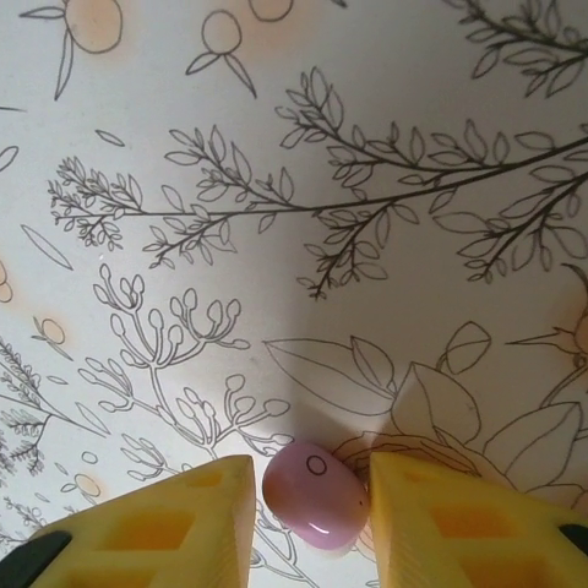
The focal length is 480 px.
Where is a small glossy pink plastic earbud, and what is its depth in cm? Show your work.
Location: (315, 495)
Edges: (272, 460), (359, 532)
Size in pixels = sqrt((359 - 272)^2 + (532 - 460)^2) = 113 px
Physical size ≈ 2.1 cm
Distance from the camera = focal length * physical size / size in pixels = 480 * 2.1 / 113 = 8.9 cm
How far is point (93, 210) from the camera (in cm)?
9.1
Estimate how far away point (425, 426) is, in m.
0.086
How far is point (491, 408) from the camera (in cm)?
7.9
